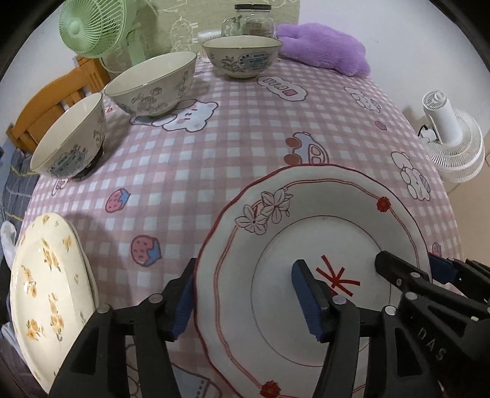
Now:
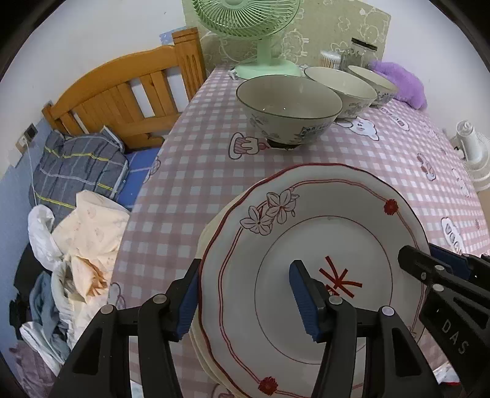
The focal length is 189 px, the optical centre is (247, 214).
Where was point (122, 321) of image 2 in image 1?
on the gripper
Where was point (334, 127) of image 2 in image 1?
[143, 130]
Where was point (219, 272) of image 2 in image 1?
moved
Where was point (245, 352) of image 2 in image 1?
moved
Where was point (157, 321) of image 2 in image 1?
on the gripper
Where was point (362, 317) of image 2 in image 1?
on the gripper
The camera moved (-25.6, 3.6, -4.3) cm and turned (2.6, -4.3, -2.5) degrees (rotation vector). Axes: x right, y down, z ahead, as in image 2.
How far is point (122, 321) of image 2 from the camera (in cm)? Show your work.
Same point in image 1: it moves with the camera, so can't triangulate
Depth ≈ 6.0 cm
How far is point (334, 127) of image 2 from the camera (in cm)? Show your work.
Same point in image 1: (143, 130)
Lens distortion: too large to triangulate
Depth ≈ 25.8 cm
